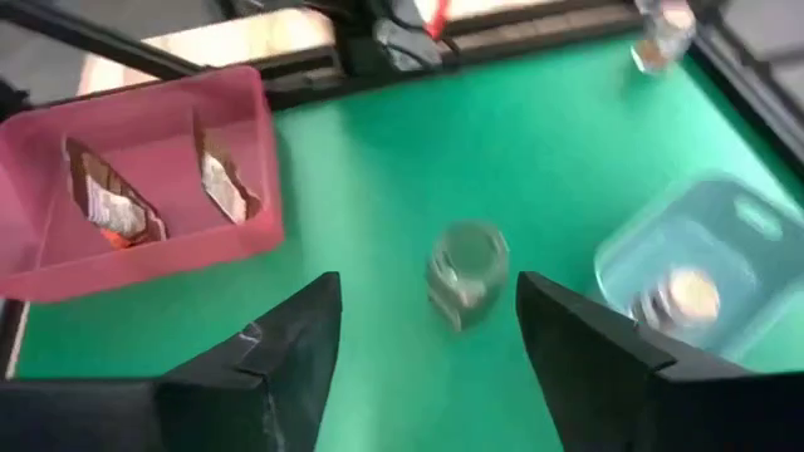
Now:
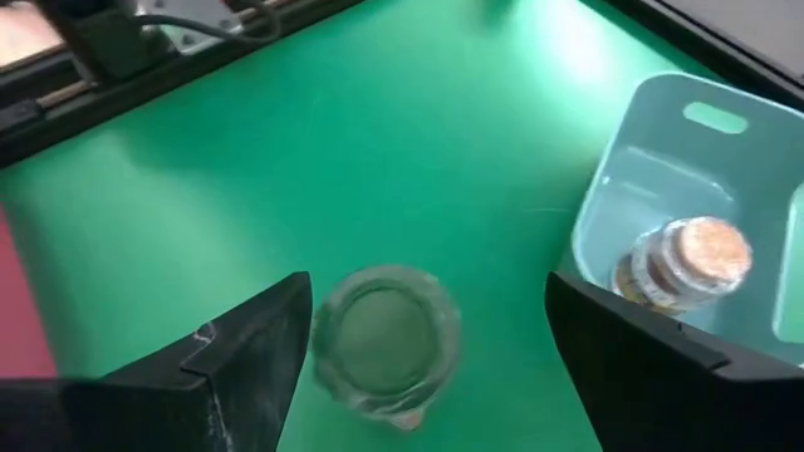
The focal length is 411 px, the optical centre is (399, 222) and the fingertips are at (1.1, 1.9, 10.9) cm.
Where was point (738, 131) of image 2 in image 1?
[774, 239]
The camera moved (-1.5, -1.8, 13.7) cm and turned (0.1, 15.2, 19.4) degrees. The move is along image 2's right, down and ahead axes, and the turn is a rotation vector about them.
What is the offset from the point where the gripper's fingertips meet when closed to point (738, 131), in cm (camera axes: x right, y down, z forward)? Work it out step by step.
Same point in image 1: (774, 239)
Lens distortion: small
Without the rotation = (774, 239) rotated by (-0.1, -15.2, -19.4) degrees = (599, 149)
Shift in x = 599 - 738 = -139 px
Pixels from centre = 599 - 399 = 200 px
Depth = (focal length * move right - pixels from centre * move ahead) / shift = (411 * (-1.5) - 200 * 13.7) / (-139) = (-616.5 - 2740) / (-139) = -3356.5 / (-139) = 24.1 cm
Right of the camera ~ 20.2 cm
Down from the camera ~ -5.5 cm
From the fingertips = (right, down, depth) - fingertips = (20.2, -5.5, 24.1) - (1.1, 1.9, 10.9) = (19.1, -7.4, 13.2) cm
Between the fingers? no
